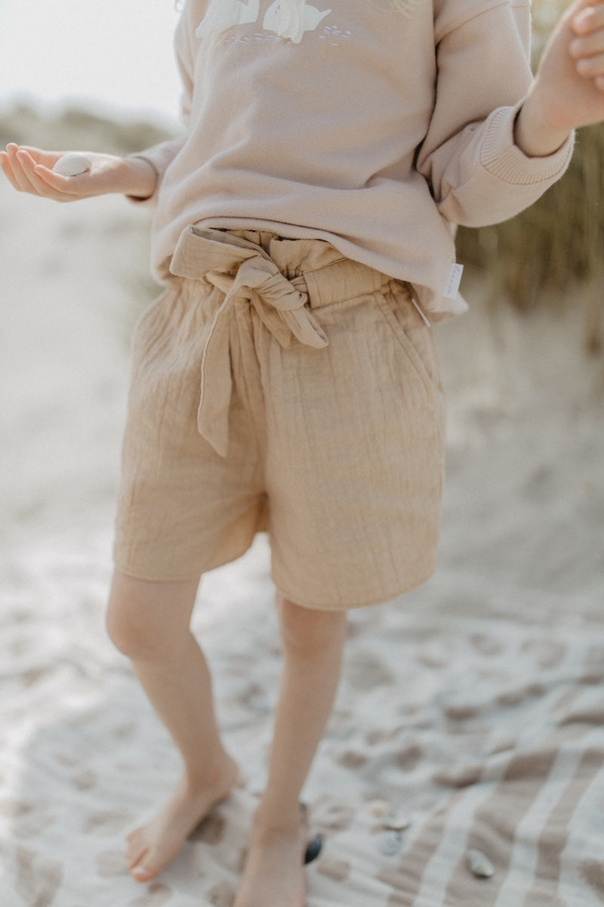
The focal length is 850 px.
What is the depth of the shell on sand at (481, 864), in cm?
128.4
